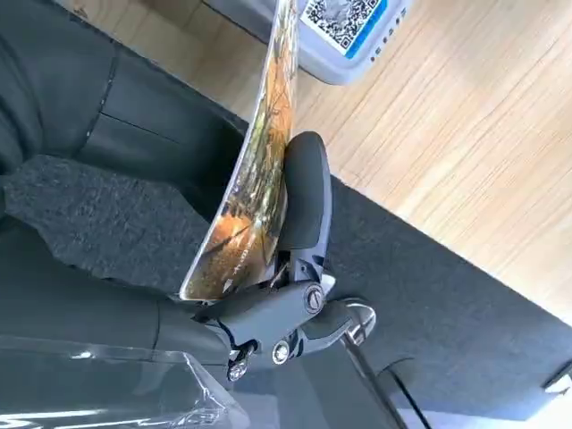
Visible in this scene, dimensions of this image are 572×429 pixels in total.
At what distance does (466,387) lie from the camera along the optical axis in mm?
2426

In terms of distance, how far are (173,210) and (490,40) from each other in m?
0.922

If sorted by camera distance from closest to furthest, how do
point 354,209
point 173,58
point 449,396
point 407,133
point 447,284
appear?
point 173,58 < point 407,133 < point 354,209 < point 447,284 < point 449,396

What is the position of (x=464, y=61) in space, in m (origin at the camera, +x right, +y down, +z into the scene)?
(0.087, -0.075, 0.191)

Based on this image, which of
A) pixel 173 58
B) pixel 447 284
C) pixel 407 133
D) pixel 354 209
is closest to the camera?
pixel 173 58

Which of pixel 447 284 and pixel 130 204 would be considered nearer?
pixel 130 204

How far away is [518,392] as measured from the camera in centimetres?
284.0

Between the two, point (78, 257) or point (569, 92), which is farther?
point (78, 257)

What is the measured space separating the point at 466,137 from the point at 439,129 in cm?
2.2

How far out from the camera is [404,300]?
5.391 ft

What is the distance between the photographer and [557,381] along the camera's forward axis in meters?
2.987

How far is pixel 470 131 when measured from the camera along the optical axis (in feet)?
0.717

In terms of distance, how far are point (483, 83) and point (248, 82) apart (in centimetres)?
12.6

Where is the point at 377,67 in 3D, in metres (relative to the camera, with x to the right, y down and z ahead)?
(0.041, -0.067, 0.177)

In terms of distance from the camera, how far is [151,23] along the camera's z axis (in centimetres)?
13.7

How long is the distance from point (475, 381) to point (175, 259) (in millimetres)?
2192

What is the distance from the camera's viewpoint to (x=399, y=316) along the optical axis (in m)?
1.703

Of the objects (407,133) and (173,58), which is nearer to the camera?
(173,58)

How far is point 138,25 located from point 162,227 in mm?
946

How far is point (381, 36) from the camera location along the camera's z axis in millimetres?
148

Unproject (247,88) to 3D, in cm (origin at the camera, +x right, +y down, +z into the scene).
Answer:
(-1.6, -5.3, 16.2)

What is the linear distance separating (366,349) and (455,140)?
168.6 centimetres

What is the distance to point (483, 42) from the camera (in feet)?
0.621
